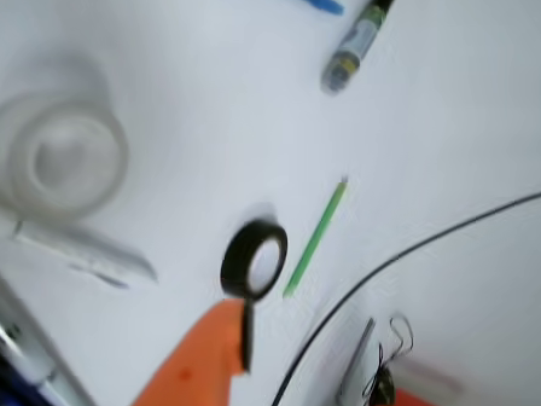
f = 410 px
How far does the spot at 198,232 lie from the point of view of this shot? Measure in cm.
25.0cm
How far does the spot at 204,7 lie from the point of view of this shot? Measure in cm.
20.3cm
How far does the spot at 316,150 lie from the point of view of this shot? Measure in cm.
35.6cm
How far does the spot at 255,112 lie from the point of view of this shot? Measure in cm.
26.4cm
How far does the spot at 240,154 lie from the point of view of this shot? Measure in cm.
26.3cm
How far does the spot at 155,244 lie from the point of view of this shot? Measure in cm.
22.2cm
